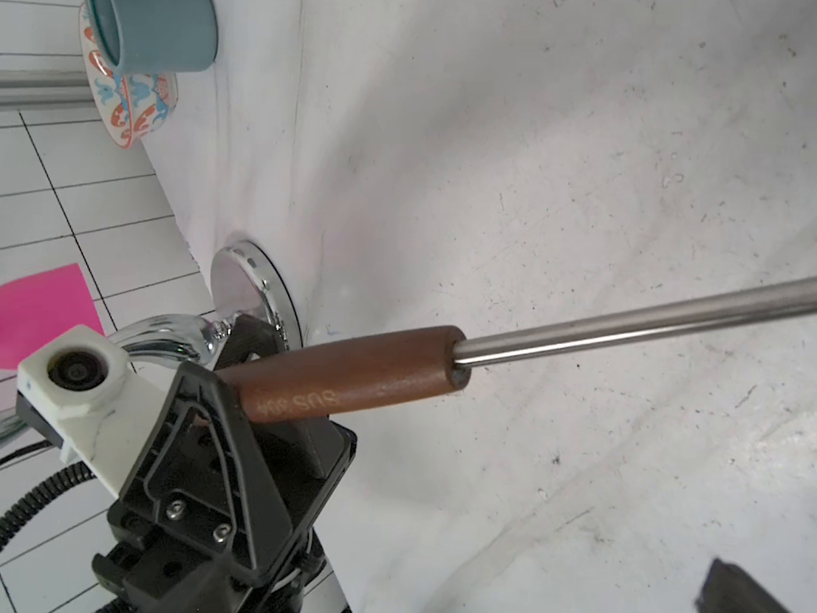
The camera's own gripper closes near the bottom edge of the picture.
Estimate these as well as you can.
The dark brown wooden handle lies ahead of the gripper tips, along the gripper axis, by 0.06 meters.
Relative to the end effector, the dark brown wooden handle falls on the left.
